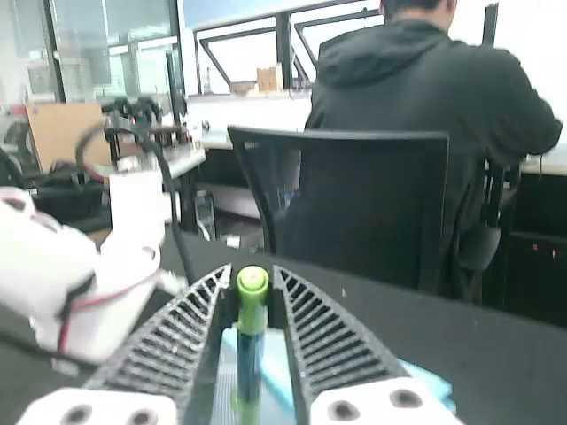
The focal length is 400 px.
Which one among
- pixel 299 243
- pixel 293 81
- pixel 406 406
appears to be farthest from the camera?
pixel 293 81

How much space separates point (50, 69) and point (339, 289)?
315.0 cm

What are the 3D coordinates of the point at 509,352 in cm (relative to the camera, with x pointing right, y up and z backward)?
(19.8, -12.8, -36.7)

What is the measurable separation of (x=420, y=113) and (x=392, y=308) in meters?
0.411

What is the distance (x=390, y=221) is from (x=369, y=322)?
13.94 inches

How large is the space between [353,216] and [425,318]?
355 millimetres

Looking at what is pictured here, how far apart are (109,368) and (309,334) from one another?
4.4cm

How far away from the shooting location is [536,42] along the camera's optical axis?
5.164ft

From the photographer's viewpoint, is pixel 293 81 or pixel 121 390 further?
pixel 293 81

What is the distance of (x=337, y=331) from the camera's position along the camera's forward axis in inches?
3.80

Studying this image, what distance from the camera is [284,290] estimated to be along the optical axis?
116 millimetres

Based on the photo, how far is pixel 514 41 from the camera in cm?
161.2

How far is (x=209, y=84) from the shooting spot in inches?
111.09

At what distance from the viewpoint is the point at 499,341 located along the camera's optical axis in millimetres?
384

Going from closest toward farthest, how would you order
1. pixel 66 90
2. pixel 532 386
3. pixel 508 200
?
pixel 532 386 < pixel 508 200 < pixel 66 90

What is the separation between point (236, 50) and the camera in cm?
261.0

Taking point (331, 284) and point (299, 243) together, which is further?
point (299, 243)

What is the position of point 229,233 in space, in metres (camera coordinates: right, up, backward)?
(-0.361, -0.117, -2.270)

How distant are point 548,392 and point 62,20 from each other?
3577 millimetres

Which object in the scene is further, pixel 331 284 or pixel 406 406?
pixel 331 284

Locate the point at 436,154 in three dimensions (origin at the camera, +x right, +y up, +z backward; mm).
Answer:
(234, 96, -655)

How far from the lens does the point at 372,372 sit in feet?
0.279

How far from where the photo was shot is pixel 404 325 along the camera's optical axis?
0.413m
